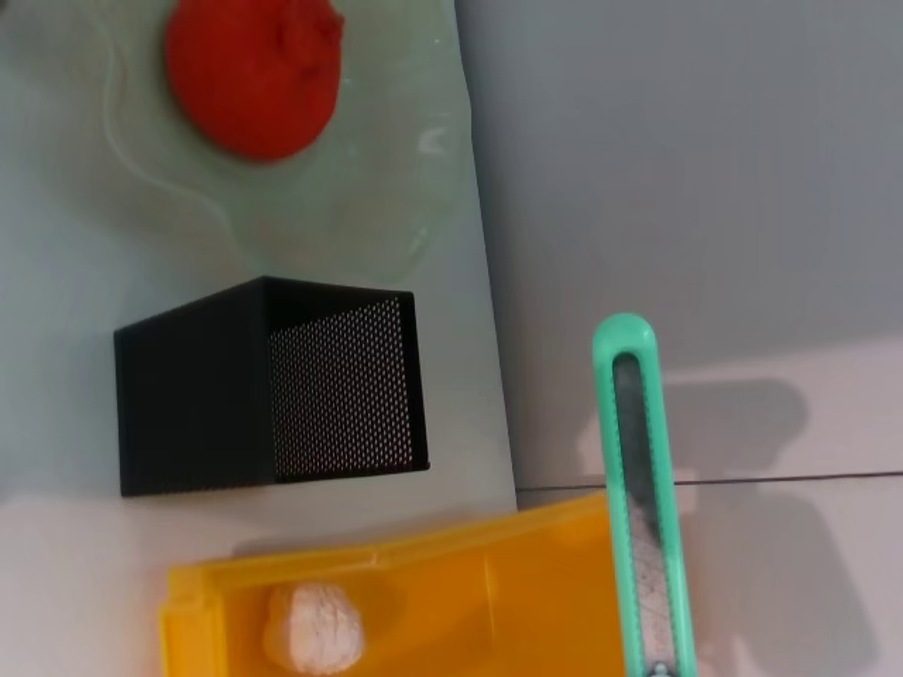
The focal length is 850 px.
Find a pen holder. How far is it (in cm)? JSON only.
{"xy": [270, 389], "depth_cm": 28.6}
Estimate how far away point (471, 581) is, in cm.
48.4
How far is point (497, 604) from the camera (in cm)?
48.9
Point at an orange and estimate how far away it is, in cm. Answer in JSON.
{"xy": [254, 72], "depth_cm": 37.3}
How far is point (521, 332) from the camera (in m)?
0.547
